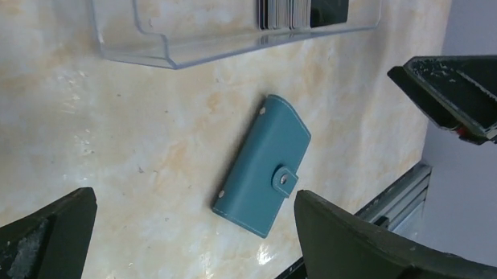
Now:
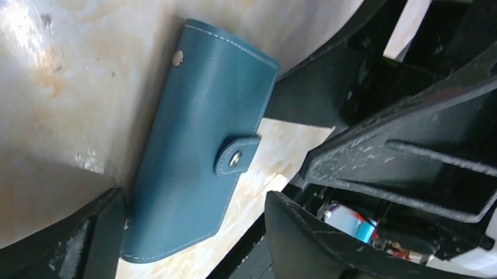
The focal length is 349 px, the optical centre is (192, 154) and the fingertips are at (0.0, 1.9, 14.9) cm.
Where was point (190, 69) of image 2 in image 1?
[267, 117]
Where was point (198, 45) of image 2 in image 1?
[273, 105]
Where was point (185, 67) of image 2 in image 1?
[265, 116]
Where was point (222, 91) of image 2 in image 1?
[281, 132]
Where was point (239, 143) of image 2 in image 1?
[286, 168]
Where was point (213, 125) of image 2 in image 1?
[274, 152]
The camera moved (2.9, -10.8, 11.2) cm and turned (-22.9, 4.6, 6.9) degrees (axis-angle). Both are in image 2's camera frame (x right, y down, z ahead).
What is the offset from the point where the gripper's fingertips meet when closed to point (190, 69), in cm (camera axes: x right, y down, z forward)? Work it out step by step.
Match in image 1: (267, 117)
Lens distortion: small
Without the rotation = (267, 117) rotated by (22.9, -4.6, -6.9) degrees = (231, -46)
Disparity in y = -46 - 69 = -115 px
Pixels from centre = -46 - 154 = -200 px
Depth = (focal length · move down - pixels from centre · move ahead) / disparity = (349 · (-10.8) - (-200) · 11.2) / (-115) = (-3769.2 - (-2240)) / (-115) = -1529.2 / (-115) = 13.3 cm
Right of the camera = (x - centre x) · depth / focal length = (190 - 192) · 13.3 / 349 = -0.1 cm
Down from the camera = (y - centre y) · depth / focal length = (69 - 154) · 13.3 / 349 = -3.2 cm
Offset = (right, down, depth) - fingertips = (-0.1, -3.2, 13.3) - (0.0, 1.9, 14.9) = (-0.1, -5.1, -1.6) cm
Would the fingertips close on that exact spot? no
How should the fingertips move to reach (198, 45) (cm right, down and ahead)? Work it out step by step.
Match in image 1: (273, 105)
Lens distortion: small
Without the rotation = (273, 105) rotated by (22.9, -4.6, -6.9) degrees = (237, -62)
Disparity in y = -62 - 45 = -107 px
Pixels from centre = -62 - 154 = -216 px
Depth = (focal length · move down - pixels from centre · move ahead) / disparity = (349 · (-10.8) - (-216) · 11.2) / (-107) = (-3769.2 - (-2419.2)) / (-107) = -1350 / (-107) = 12.6 cm
Right of the camera = (x - centre x) · depth / focal length = (198 - 192) · 12.6 / 349 = 0.2 cm
Down from the camera = (y - centre y) · depth / focal length = (45 - 154) · 12.6 / 349 = -3.9 cm
Offset = (right, down, depth) - fingertips = (0.2, -3.9, 12.6) - (0.0, 1.9, 14.9) = (0.2, -5.8, -2.3) cm
Would the fingertips close on that exact spot? no
